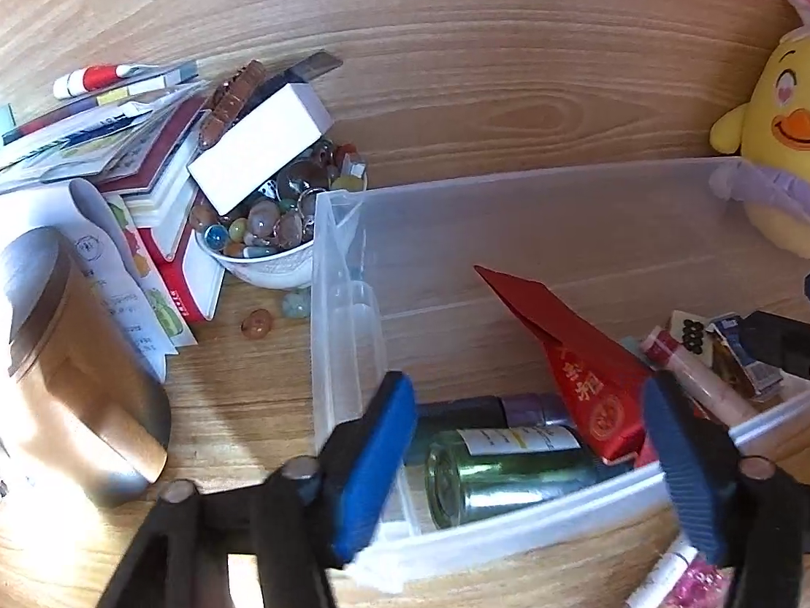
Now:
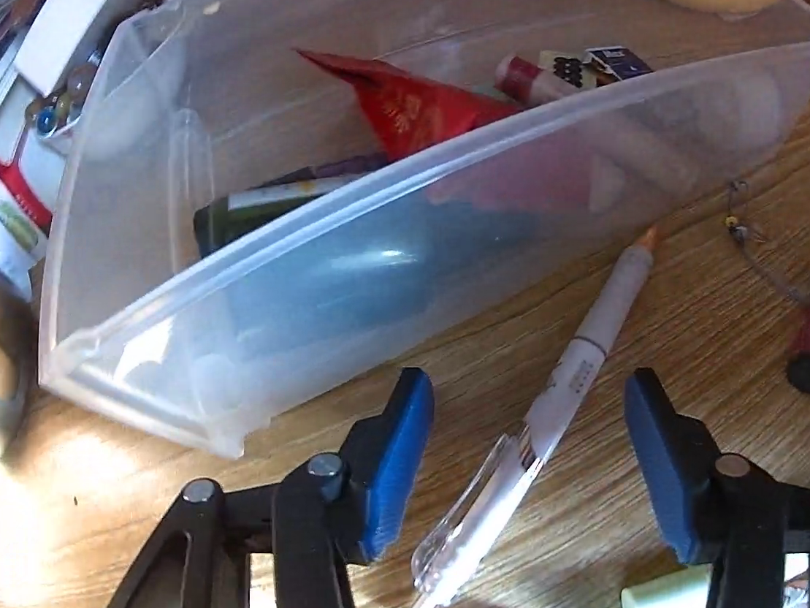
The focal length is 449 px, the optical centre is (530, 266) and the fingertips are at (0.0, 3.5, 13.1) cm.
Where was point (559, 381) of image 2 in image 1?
[655, 580]
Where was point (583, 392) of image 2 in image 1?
[669, 587]
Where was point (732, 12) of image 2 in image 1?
out of view
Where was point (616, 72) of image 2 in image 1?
[730, 345]
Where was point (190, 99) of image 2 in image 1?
[363, 268]
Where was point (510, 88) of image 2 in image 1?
[653, 356]
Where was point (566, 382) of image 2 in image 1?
[660, 581]
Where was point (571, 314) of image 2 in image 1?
[668, 530]
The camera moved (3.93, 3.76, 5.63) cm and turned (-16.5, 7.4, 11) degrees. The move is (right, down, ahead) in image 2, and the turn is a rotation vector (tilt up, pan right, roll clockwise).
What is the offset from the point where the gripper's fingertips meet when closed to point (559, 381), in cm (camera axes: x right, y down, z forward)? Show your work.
Match in image 1: (655, 580)
Lens distortion: too large to triangulate
Depth by eye ≈ 11.9 cm
Right of the camera = (x - centre x) × depth / focal length = (559 - 530) × 11.9 / 449 = 0.8 cm
Down from the camera = (y - centre y) × depth / focal length = (381 - 266) × 11.9 / 449 = 3.0 cm
Offset = (right, down, depth) - fingertips = (0.8, 3.0, 11.9) - (0.0, 3.5, 13.1) = (0.8, -0.5, -1.2) cm
Would the fingertips close on that exact spot? yes
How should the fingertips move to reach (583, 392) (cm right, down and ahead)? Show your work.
Match in image 1: (669, 587)
Lens distortion: too large to triangulate
Depth by eye ≈ 11.9 cm
Right of the camera = (x - centre x) × depth / focal length = (583 - 530) × 11.9 / 449 = 1.4 cm
Down from the camera = (y - centre y) × depth / focal length = (392 - 266) × 11.9 / 449 = 3.3 cm
Offset = (right, down, depth) - fingertips = (1.4, 3.3, 11.9) - (0.0, 3.5, 13.1) = (1.4, -0.2, -1.2) cm
Would the fingertips close on that exact spot? yes
